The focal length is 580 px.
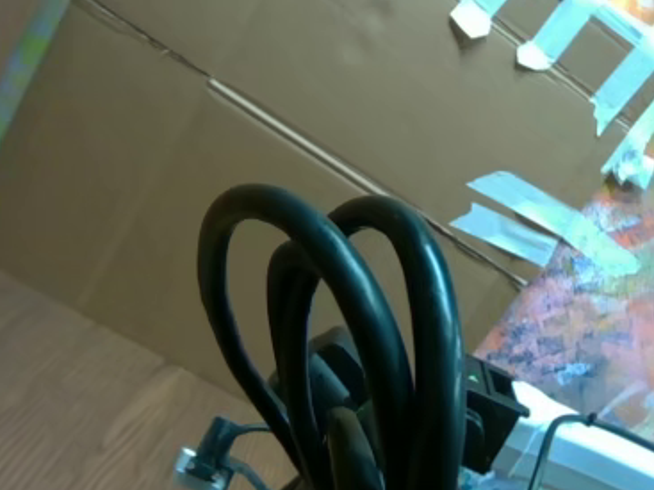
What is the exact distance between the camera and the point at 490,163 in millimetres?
906

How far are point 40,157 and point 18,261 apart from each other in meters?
0.17

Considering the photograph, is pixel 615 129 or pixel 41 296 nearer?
pixel 615 129

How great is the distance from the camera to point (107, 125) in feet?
3.02

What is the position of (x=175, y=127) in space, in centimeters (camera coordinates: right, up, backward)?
(-22.3, 17.6, -91.6)

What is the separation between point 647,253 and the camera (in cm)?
93.7

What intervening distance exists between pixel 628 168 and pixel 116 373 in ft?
2.86

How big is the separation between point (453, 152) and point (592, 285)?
34.4 cm

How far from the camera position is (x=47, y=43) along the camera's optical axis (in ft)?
2.94

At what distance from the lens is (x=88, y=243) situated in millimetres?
975

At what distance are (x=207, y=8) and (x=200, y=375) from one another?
0.59 metres

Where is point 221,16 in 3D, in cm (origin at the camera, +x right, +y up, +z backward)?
(-14.7, 32.6, -87.1)

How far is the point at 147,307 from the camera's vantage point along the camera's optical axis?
999mm

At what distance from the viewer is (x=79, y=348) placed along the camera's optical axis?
923 mm

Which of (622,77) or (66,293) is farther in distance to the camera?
(66,293)

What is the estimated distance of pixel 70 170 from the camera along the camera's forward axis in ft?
3.10

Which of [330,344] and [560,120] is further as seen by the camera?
[560,120]

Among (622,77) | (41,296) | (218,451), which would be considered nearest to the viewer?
(218,451)

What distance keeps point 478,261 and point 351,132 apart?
0.29 metres

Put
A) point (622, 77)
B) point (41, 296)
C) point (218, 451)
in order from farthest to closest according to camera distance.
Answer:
point (41, 296) > point (622, 77) > point (218, 451)

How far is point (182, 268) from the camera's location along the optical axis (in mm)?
976

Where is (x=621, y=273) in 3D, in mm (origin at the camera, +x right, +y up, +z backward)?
(510, -49, -948)

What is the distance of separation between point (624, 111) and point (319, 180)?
1.629ft
